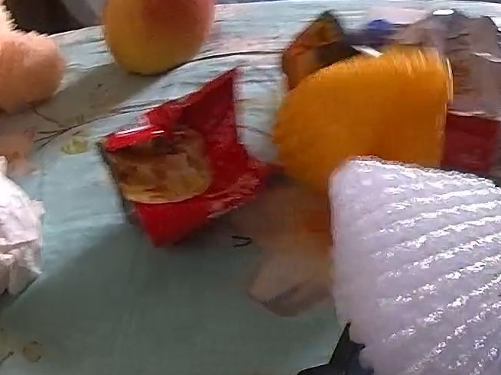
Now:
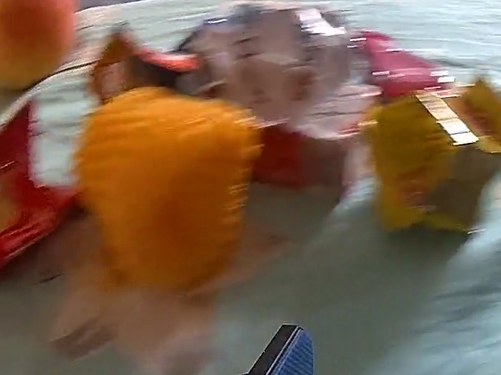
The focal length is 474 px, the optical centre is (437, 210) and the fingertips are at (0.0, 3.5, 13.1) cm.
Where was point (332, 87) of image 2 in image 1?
out of view
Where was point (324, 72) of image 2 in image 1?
out of view
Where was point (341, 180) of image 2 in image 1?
out of view
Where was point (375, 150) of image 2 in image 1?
out of view
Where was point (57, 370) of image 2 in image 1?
[277, 324]
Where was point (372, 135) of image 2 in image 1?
out of view
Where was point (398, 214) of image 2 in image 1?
out of view
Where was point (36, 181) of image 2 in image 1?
[244, 147]
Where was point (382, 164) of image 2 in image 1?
out of view
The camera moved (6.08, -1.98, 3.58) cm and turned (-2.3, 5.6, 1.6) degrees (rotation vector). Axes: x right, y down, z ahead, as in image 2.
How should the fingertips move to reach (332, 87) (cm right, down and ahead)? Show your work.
Same point in image 1: out of view, so can't triangulate
Depth by eye: about 18.9 cm
Right of the camera: about -4.4 cm
Down from the camera: about -5.1 cm
From the fingertips = (right, down, depth) - fingertips = (-4.4, -5.1, 18.9) - (0.0, 3.5, 13.1) = (-4.4, -8.6, 5.8) cm
Is that point where the fingertips would close? no
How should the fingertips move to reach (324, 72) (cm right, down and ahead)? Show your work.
Same point in image 1: out of view, so can't triangulate
Depth by eye: about 18.1 cm
Right of the camera: about -4.5 cm
Down from the camera: about -5.5 cm
From the fingertips = (right, down, depth) - fingertips = (-4.5, -5.5, 18.1) - (0.0, 3.5, 13.1) = (-4.5, -9.0, 5.0) cm
Is that point where the fingertips would close? no
